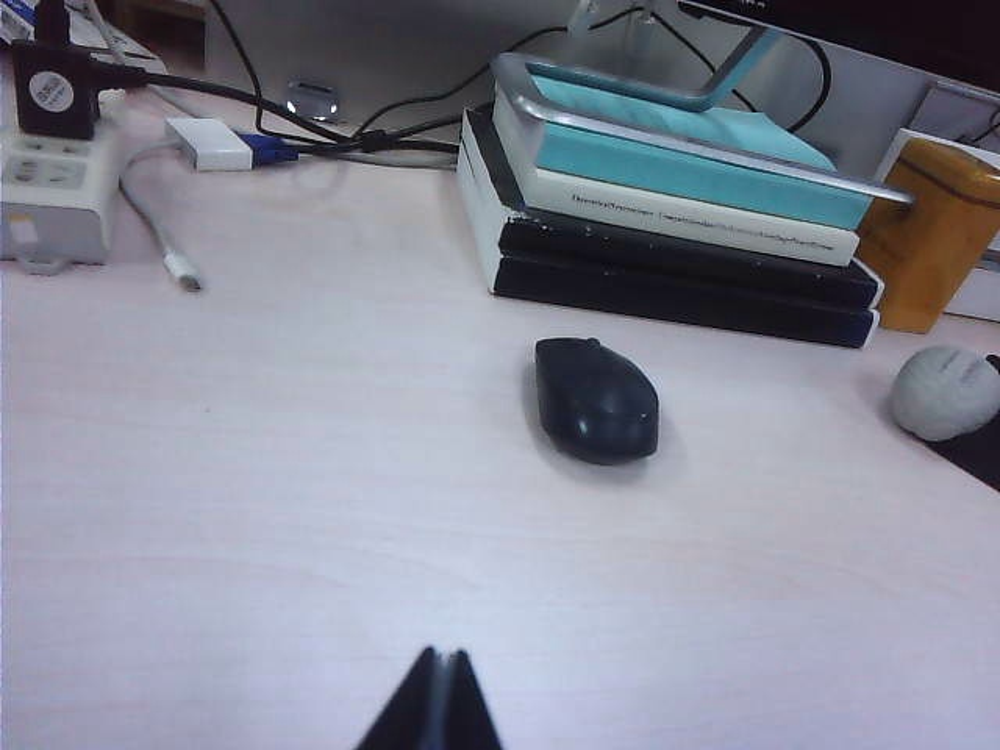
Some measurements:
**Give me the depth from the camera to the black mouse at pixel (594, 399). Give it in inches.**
13.3 inches.

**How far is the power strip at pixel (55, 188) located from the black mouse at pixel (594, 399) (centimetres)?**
28.7 centimetres.

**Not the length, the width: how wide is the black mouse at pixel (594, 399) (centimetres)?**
6.0 centimetres.

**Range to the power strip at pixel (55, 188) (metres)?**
0.354 metres.

